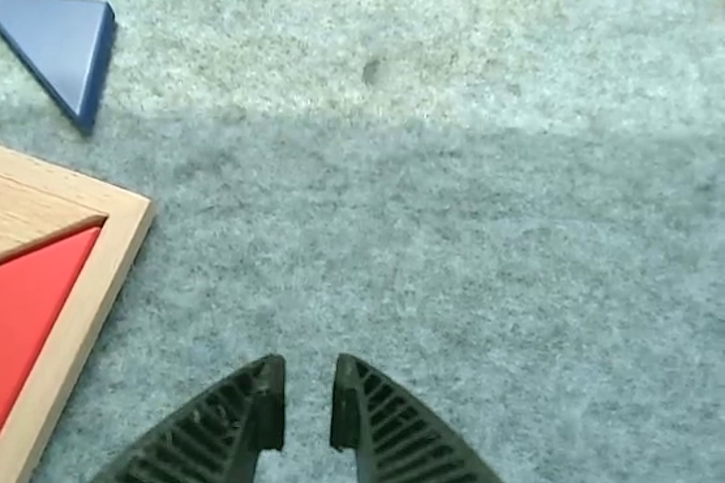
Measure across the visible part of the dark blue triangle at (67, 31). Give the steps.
True span ≈ 3.4 cm
Endpoints: (25, 66), (104, 1)
Apparent span = √((104 - 25)² + (66 - 1)²) = 102 px
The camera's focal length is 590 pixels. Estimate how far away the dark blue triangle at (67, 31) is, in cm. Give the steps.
Depth = focal length · true span / apparent span = 590 · 3.4 / 102 = 19.7 cm
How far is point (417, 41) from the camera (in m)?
0.210
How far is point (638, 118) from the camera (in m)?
0.203
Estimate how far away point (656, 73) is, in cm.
20.9
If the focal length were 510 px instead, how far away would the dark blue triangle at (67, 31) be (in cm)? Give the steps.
Depth = focal length · true span / apparent span = 510 · 3.4 / 102 = 17.0 cm
